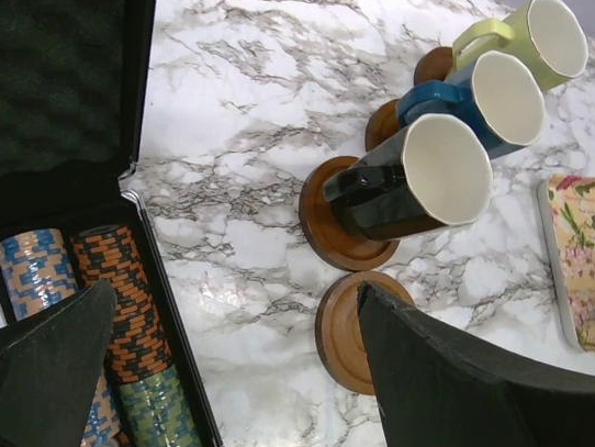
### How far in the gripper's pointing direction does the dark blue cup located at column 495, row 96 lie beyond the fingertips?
234 mm

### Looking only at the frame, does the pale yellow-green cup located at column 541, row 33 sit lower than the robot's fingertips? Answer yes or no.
no

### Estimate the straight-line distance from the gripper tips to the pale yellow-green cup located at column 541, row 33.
418 mm

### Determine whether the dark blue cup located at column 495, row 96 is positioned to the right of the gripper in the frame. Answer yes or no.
yes

